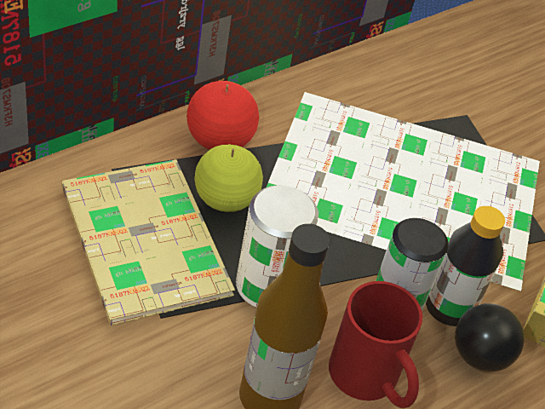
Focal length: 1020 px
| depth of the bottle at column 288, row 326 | 32.9in |
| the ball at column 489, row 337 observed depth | 38.1in |
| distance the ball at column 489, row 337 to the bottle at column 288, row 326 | 9.3in |
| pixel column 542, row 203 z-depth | 46.6in |
